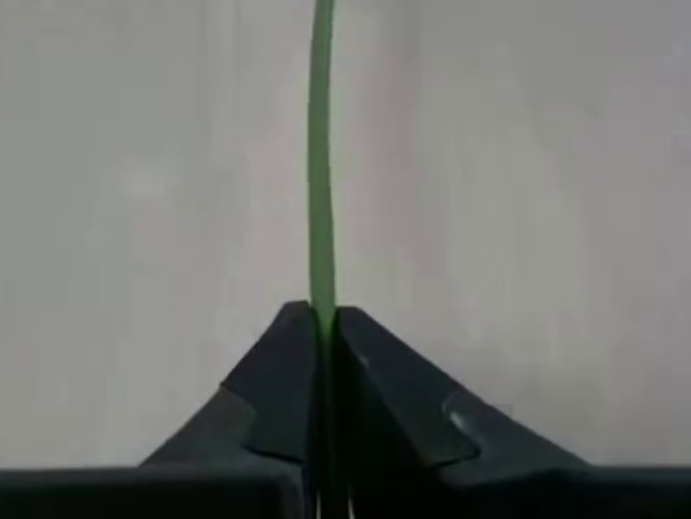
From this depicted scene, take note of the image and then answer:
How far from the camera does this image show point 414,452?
0.210 feet

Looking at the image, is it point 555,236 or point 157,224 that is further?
point 157,224

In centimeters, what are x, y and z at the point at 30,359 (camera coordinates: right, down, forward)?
(-9.0, 2.9, 17.4)

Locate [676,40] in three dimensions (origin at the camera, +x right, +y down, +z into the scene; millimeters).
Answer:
(78, -52, 159)

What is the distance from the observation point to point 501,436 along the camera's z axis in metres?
0.067

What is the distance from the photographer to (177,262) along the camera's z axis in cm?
17.2

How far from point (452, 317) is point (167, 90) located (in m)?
0.107

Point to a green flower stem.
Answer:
(317, 123)

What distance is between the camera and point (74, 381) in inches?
6.68

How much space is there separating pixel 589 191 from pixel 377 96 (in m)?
0.058

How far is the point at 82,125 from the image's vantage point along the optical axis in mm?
191

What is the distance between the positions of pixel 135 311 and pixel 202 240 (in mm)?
27

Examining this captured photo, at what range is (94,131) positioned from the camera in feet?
0.621

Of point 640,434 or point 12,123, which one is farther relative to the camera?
point 12,123

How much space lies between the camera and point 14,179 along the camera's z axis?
19.2 cm

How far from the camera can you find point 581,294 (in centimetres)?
14.9

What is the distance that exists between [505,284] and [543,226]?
0.63 inches

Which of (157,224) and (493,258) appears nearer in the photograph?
(493,258)
